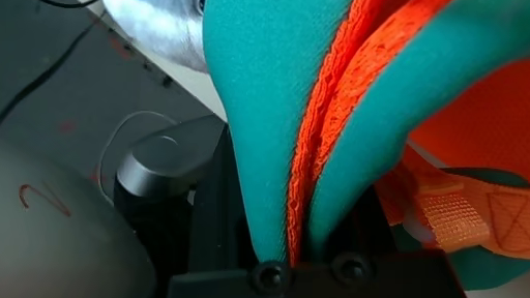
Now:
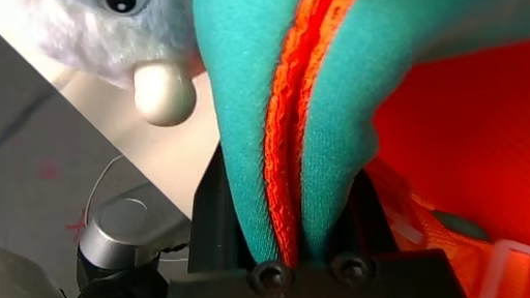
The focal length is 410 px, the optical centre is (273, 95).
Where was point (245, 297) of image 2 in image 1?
on the gripper
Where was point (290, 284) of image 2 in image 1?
on the gripper
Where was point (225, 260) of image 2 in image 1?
on the gripper
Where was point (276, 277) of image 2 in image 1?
on the gripper
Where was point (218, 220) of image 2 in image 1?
on the gripper
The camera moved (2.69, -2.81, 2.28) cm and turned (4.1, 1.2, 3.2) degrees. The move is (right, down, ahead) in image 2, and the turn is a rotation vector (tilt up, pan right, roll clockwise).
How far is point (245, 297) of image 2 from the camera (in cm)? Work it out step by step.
Same point in image 1: it moves with the camera, so can't triangulate
Depth by eye ≈ 6.7 cm
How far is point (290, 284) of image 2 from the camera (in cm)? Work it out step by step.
Same point in image 1: it moves with the camera, so can't triangulate
Depth by eye ≈ 6.9 cm
